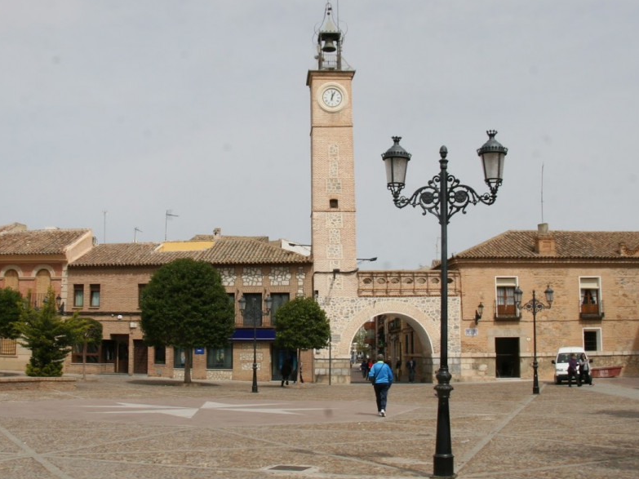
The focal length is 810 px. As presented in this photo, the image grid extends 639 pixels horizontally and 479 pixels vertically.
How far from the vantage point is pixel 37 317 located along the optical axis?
27633 millimetres

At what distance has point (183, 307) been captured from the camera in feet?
103

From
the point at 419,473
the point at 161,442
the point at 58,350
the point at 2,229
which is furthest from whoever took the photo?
the point at 2,229

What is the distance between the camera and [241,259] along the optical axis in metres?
39.3

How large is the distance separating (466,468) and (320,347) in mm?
25136

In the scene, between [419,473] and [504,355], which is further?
[504,355]

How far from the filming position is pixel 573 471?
9.92m

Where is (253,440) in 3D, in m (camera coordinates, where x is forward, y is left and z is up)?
(13.02, 1.07, -3.22)

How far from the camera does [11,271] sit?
41671 mm

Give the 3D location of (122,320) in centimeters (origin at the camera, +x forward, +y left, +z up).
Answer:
(4048, 995, -409)

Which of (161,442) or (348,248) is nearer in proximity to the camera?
(161,442)

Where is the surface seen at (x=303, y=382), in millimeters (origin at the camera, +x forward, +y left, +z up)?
(37861, 739, -6655)

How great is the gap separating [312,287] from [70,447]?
27104 millimetres

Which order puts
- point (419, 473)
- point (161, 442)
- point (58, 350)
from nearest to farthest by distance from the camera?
point (419, 473) < point (161, 442) < point (58, 350)

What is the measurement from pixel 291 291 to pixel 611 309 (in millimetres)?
15771

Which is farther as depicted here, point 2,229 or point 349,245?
point 2,229

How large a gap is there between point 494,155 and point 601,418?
9416mm

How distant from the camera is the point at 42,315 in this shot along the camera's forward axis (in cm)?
2747

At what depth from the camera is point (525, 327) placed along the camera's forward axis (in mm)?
39794

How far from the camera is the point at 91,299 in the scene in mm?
41139

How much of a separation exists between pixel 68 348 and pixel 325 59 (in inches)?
781

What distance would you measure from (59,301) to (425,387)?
1848cm

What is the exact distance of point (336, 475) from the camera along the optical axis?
31.4 feet
